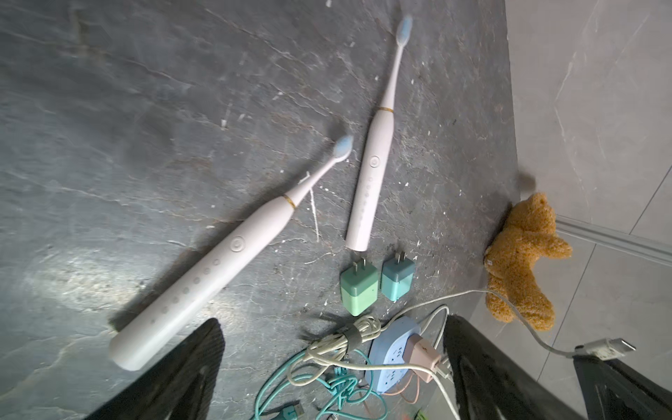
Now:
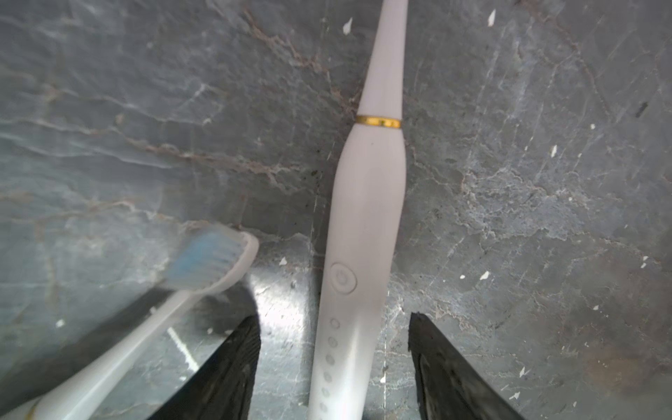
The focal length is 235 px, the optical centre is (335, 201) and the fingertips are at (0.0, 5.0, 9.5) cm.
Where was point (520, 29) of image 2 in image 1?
[419, 86]
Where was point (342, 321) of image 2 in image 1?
[372, 179]
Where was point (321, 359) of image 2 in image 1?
[363, 194]
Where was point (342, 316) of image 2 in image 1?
[374, 176]
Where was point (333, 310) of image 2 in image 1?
[370, 174]
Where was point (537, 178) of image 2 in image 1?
[424, 143]
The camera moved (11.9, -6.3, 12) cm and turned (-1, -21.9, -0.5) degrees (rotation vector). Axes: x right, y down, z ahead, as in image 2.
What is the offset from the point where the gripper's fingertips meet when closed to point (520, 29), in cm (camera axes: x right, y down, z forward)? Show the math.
In image 1: (419, 86)
Lens distortion: small
Without the rotation = (419, 86) rotated by (1, 21.9, 0.5) degrees = (547, 51)
Parallax in x = 547 - 520 = 27 px
Pixels from centre = 547 - 335 = 212 px
Depth = (focal length * move right - pixels from centre * move ahead) / parallax = (235 * 11.9 - 212 * 12) / 27 = (2796.5 - 2544) / 27 = 252.5 / 27 = 9.4 cm
Right of the camera ~ 7.4 cm
Down from the camera ~ -6.4 cm
Offset = (right, down, depth) - fingertips = (7.4, -6.4, 9.4) - (0.0, 5.0, 9.5) = (7.4, -11.4, -0.1) cm
Between the fingers? no
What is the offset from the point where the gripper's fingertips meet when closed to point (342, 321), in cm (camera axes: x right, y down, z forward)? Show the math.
In image 1: (372, 179)
Lens distortion: small, but non-square pixels can throw off triangulation
Estimated depth ~ 8.6 cm
Right of the camera ~ 0.3 cm
Down from the camera ~ 4.1 cm
Offset = (right, down, depth) - fingertips = (0.3, 4.1, 8.6) - (0.0, 5.0, 9.5) = (0.3, -0.9, -0.9) cm
Between the fingers? maybe
